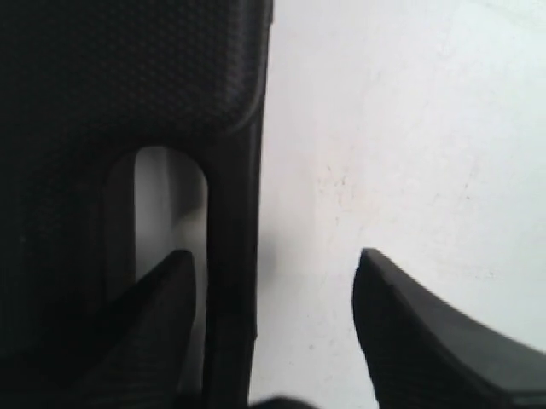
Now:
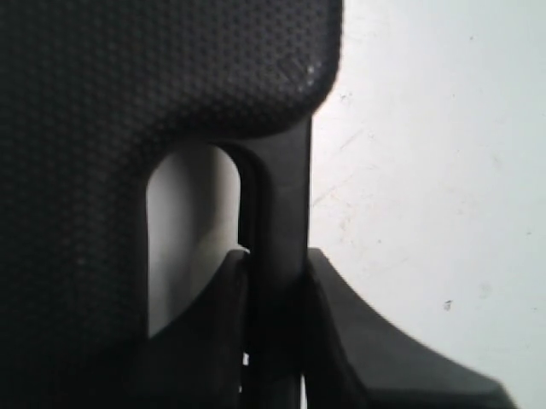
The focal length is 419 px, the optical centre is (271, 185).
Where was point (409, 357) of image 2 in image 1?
on the gripper
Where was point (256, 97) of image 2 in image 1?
moved
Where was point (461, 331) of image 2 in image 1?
out of view
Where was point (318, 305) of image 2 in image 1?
on the gripper
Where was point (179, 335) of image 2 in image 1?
on the gripper
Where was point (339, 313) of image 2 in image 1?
on the gripper
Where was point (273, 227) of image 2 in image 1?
moved
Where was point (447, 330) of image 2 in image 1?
out of view
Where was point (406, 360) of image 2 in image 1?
on the gripper
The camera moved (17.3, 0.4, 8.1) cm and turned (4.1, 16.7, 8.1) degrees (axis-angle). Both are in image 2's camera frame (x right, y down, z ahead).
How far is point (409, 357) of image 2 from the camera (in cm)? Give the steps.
In image 1: it moves with the camera, so can't triangulate
Depth ≈ 6.5 cm
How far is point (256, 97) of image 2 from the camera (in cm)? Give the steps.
In image 1: it moved, so can't triangulate
Depth ≈ 7.3 cm
